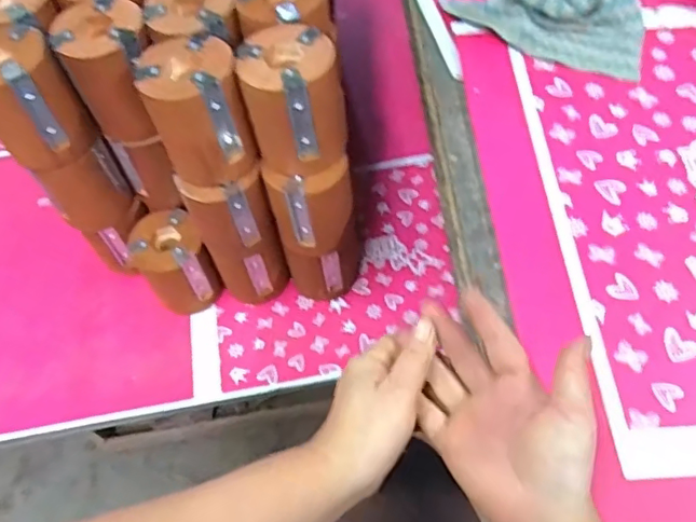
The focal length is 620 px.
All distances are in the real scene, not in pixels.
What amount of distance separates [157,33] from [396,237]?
35.3 centimetres

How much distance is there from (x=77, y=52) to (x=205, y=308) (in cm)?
30.5

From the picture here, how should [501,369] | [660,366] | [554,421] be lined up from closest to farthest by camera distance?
[554,421] < [501,369] < [660,366]

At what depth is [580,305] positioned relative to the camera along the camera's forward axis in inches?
17.08

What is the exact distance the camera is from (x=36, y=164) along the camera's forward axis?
57.1cm

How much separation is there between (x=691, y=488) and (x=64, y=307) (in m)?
0.660

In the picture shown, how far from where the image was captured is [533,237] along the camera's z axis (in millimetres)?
471

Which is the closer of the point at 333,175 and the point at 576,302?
the point at 576,302

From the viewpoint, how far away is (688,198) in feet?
1.581

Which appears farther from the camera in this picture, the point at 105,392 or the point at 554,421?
the point at 105,392

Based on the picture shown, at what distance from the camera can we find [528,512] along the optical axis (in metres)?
0.320

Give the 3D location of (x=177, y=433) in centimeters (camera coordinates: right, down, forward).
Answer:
(-29.6, 29.9, 106.8)

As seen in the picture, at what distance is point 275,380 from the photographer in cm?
66.7

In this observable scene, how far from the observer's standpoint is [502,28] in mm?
568

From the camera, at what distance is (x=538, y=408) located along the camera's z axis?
34.0 centimetres

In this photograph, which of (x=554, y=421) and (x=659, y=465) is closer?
(x=554, y=421)

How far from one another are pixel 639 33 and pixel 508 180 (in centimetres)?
20.3

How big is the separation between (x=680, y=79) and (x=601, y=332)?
273 millimetres

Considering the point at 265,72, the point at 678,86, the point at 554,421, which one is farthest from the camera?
the point at 678,86

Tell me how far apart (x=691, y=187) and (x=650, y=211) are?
45 millimetres

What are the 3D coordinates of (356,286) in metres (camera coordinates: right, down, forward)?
(0.010, 0.030, 0.718)

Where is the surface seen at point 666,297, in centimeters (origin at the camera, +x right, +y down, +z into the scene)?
(22.5, 2.6, 43.6)

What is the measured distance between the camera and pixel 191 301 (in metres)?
0.698
